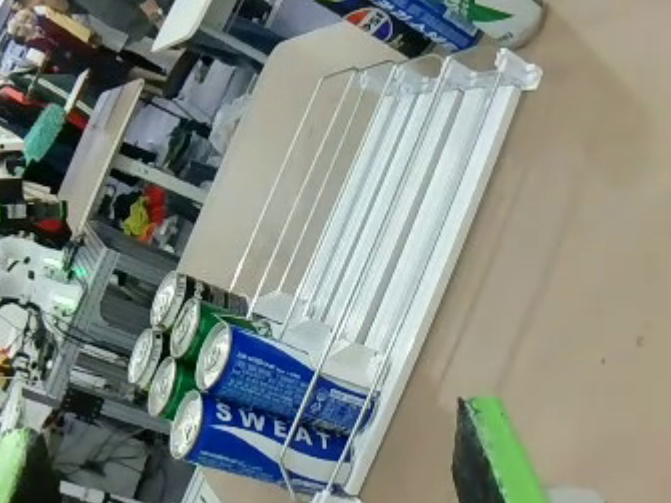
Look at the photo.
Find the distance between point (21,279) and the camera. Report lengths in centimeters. 279.0
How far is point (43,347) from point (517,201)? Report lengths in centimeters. 264.1
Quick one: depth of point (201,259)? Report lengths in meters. 1.075
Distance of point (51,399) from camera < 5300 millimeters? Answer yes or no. Yes.
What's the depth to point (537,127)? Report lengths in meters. 0.529
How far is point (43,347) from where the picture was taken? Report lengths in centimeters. 277.2
